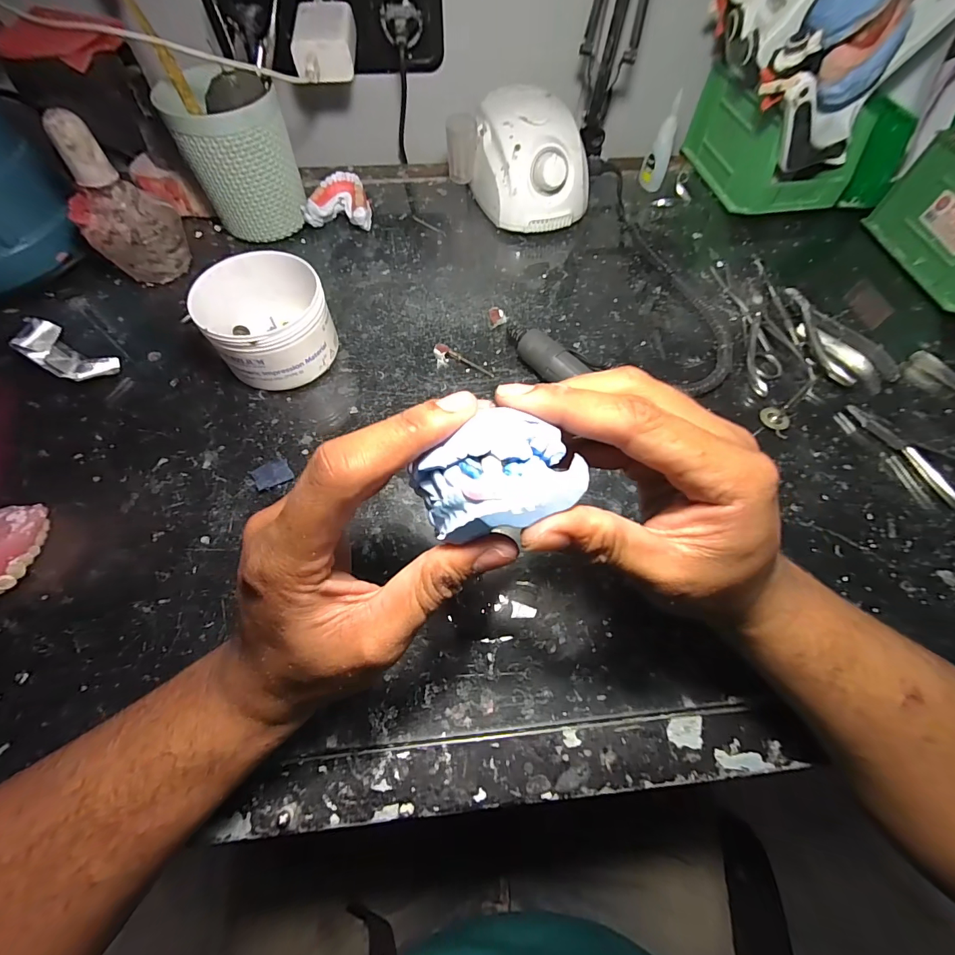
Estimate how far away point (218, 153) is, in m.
0.343
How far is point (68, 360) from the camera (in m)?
0.316
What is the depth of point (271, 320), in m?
0.299
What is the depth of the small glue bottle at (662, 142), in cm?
44.9
